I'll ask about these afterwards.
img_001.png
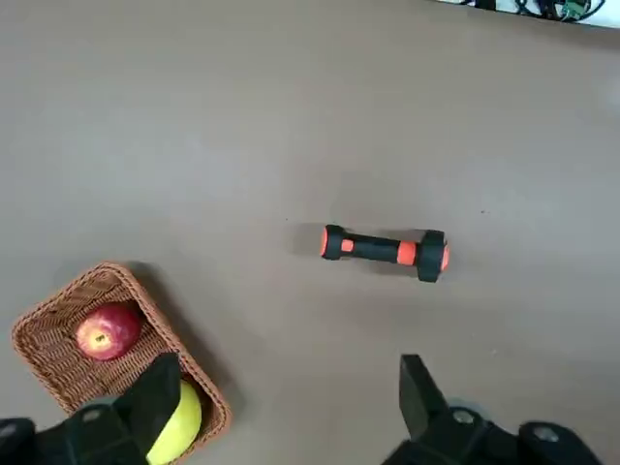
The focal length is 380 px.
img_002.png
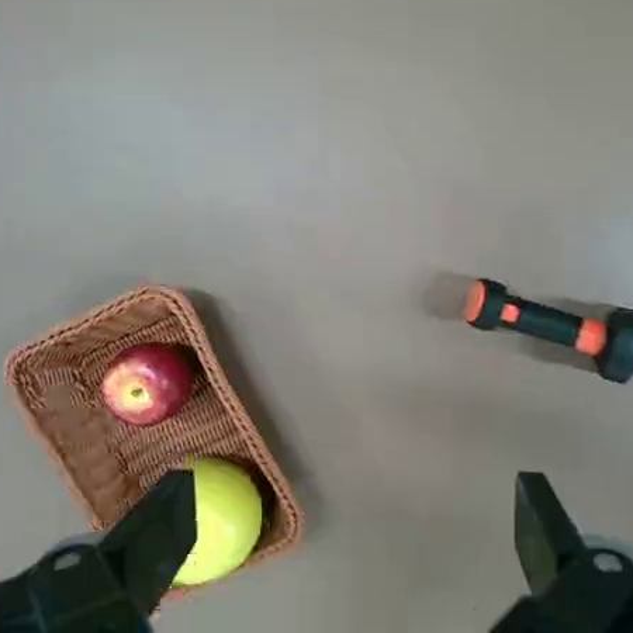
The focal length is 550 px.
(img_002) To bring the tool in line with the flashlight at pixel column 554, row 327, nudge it right.
